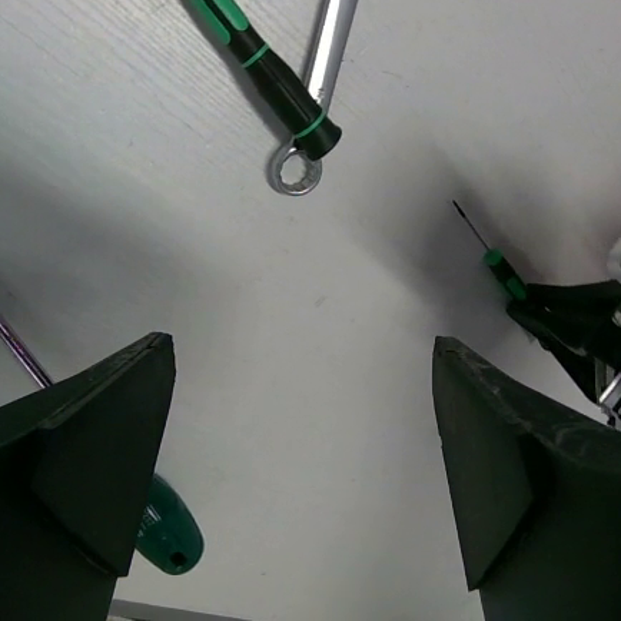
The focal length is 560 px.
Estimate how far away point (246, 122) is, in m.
0.24
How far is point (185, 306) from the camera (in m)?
0.26
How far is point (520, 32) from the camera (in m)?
0.29
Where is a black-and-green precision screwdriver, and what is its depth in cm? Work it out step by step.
Pixel: (314, 133)
Opposite edges: (232, 55), (258, 33)
Apparent span = sqrt((258 - 232)^2 + (55 - 33)^2) = 34 px
True span ≈ 1.3 cm
Distance = focal length * true span / apparent span = 560 * 1.3 / 34 = 21.4 cm
